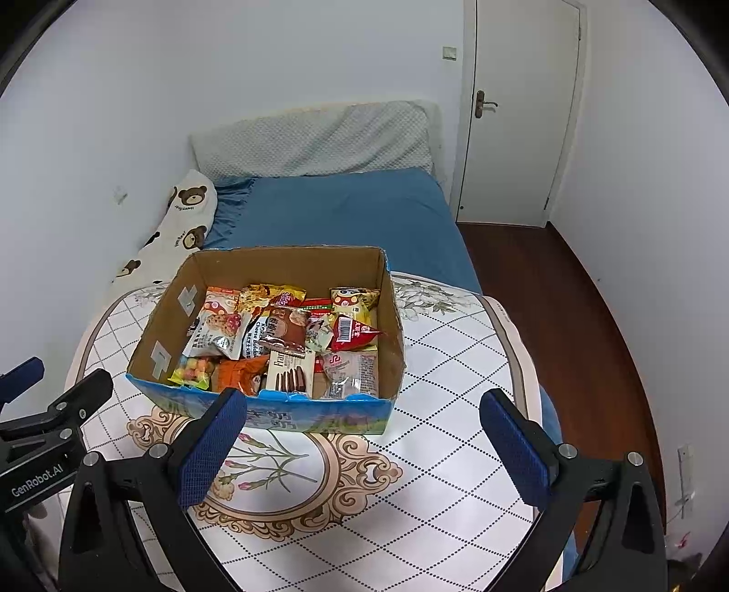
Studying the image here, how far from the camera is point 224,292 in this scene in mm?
490

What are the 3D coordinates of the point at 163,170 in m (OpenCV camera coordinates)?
(-1.082, -0.759, 1.103)

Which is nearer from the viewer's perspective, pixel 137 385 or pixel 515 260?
pixel 137 385

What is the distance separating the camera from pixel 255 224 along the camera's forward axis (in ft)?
4.13

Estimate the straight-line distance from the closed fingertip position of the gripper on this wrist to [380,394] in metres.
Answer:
0.25

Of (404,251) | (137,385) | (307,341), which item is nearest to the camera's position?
(137,385)

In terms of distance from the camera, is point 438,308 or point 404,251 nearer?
point 438,308

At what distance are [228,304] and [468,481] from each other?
48.3 centimetres

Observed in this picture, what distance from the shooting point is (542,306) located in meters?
1.50

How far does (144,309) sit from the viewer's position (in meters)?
0.47

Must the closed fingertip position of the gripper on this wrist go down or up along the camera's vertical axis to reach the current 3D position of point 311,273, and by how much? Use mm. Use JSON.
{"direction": "up", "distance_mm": 100}

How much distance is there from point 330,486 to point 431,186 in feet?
5.01

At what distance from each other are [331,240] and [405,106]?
0.93 m

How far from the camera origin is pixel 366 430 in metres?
0.34

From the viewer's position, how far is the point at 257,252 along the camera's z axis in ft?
1.47

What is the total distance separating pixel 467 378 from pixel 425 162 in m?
1.52

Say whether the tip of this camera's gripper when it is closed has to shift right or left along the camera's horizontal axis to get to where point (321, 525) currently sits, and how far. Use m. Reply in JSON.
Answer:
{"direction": "left", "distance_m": 0.053}

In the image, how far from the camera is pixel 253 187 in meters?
1.50

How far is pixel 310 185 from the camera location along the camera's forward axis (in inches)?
57.87

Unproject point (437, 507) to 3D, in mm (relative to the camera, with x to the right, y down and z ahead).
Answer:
(96, 251, 284)

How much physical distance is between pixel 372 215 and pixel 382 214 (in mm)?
50

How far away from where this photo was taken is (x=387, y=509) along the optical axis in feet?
0.96

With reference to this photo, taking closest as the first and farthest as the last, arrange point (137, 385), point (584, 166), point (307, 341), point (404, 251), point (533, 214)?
1. point (137, 385)
2. point (307, 341)
3. point (404, 251)
4. point (584, 166)
5. point (533, 214)

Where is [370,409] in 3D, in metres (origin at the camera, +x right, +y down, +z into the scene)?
(0.009, 0.106, 0.288)

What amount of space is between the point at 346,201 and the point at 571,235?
6.008 ft

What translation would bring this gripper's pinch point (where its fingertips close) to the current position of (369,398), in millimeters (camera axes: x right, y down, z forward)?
(6, 54, 150)

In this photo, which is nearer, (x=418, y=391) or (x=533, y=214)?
(x=418, y=391)
